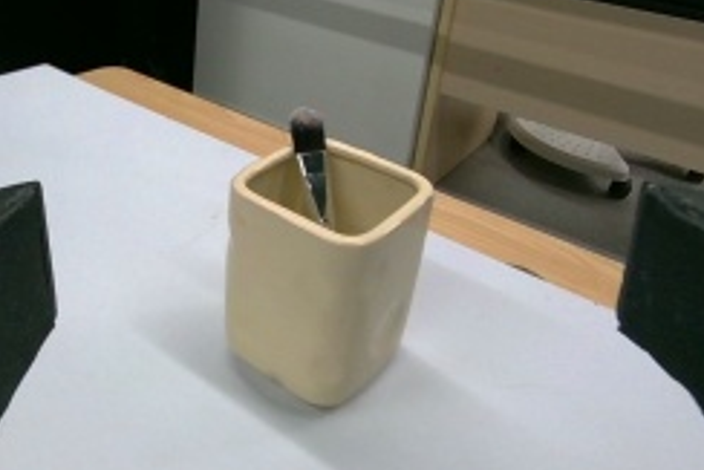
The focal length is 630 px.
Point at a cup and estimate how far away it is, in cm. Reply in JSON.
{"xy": [327, 266], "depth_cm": 26.7}
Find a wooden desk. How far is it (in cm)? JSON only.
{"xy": [682, 38], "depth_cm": 120.3}
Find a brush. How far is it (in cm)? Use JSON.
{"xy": [313, 168], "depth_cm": 32.9}
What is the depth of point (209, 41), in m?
1.995
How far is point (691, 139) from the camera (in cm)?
126.7
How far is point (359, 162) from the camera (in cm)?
33.2
